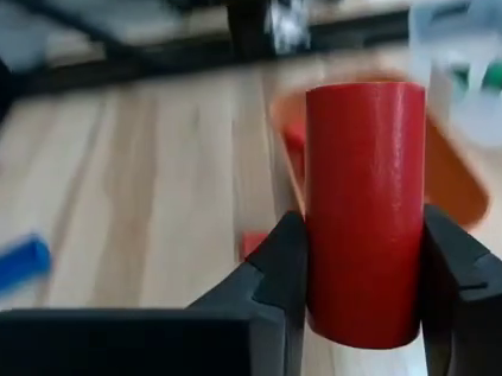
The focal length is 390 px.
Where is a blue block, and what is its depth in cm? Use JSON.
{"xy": [16, 265], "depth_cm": 35.9}
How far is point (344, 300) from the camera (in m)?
0.085
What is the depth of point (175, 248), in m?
0.379
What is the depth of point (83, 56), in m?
0.596
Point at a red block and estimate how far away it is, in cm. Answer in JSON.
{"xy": [363, 220], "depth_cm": 8.2}
